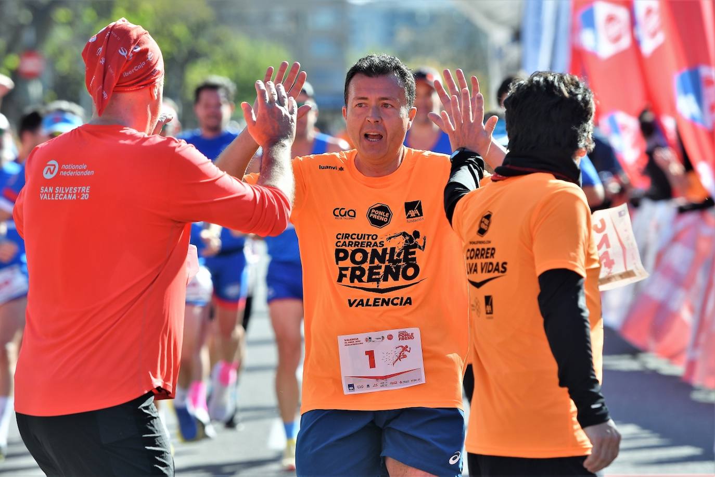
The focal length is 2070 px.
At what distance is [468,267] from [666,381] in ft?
39.5

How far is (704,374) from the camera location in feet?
54.4

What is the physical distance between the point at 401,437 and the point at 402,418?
7 centimetres

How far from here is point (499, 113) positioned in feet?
38.8

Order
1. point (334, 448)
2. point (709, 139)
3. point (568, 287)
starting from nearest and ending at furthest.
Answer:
1. point (568, 287)
2. point (334, 448)
3. point (709, 139)

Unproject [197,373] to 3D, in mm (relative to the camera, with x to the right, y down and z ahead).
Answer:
(-1172, 985, 15156)

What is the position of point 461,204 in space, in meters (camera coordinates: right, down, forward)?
(0.34, -0.11, 6.71)

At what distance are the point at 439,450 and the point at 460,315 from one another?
1.82 feet

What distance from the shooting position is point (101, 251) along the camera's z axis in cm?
614

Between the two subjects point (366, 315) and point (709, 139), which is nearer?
point (366, 315)

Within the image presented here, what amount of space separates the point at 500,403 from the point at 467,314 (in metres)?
1.69

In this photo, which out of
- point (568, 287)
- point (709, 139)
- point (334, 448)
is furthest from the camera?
point (709, 139)

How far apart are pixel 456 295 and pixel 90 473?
1.99 m

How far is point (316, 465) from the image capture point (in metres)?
7.42

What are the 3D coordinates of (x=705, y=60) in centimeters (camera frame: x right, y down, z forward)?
(278, -142, 1652)

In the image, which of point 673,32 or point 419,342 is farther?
point 673,32

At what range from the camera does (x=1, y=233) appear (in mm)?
14750

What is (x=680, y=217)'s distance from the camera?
19.1m

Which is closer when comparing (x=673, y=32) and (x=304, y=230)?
(x=304, y=230)

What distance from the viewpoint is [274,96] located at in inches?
279

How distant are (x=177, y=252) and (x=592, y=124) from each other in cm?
135

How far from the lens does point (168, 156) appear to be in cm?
617

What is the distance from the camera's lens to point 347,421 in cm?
743
